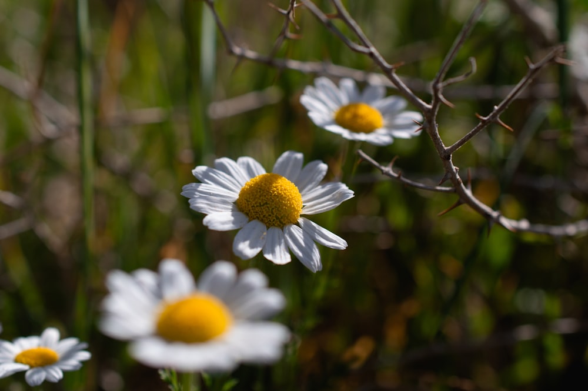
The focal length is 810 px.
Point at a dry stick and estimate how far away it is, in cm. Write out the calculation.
Pixel: (510, 98)
Edge pixels: (446, 156), (563, 45)
Span in the image = sqrt((563 - 446)**2 + (156 - 45)**2) = 161 px
Actual span ~ 2.8 cm
Distance from the camera = focal length * actual span / span in the image = 810 * 2.8 / 161 = 14.1 cm
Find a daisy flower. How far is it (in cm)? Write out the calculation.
Pixel: (194, 317)
Edge pixels: (102, 308), (287, 329)
Span in the image = sqrt((287 - 102)**2 + (329 - 308)**2) = 186 px
Actual span ~ 2.8 cm
Distance from the camera = focal length * actual span / span in the image = 810 * 2.8 / 186 = 12.2 cm
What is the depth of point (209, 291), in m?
0.128
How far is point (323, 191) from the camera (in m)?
0.154
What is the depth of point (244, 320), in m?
0.123
